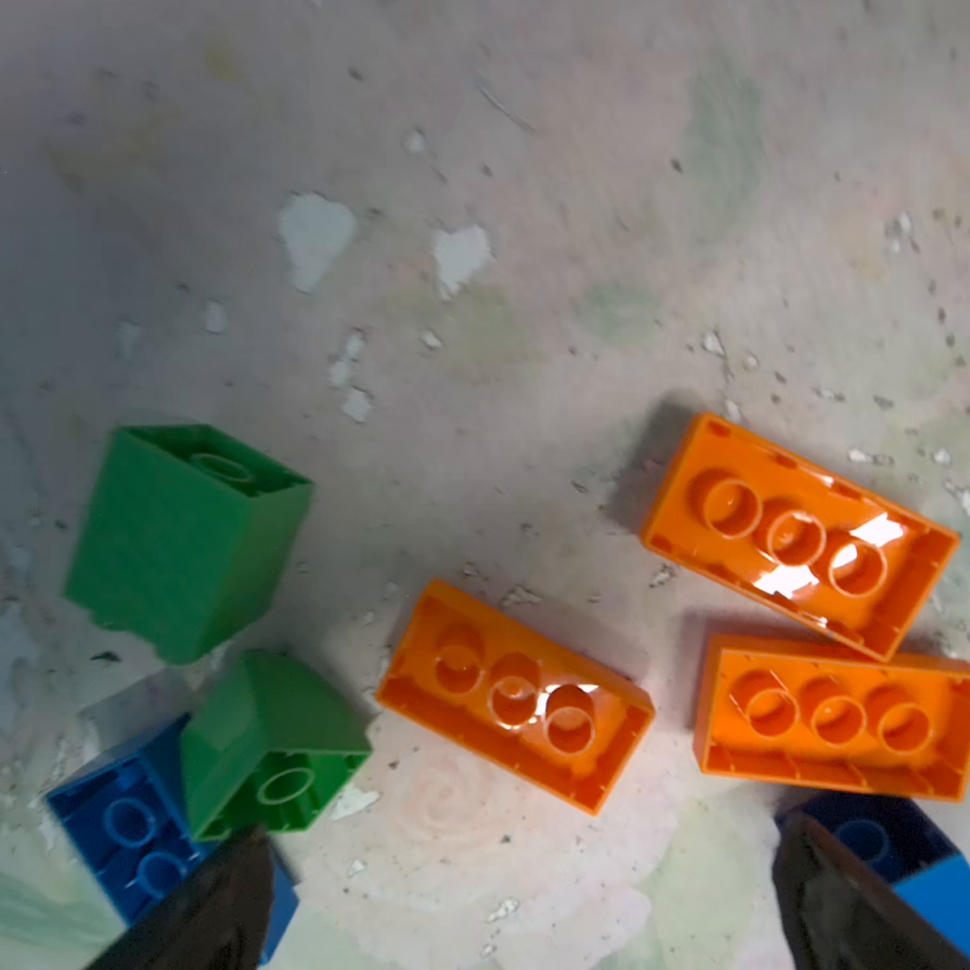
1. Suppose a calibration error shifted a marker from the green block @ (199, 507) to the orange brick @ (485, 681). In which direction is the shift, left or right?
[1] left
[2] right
2
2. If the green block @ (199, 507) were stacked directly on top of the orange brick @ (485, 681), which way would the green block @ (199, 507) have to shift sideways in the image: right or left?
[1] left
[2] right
2
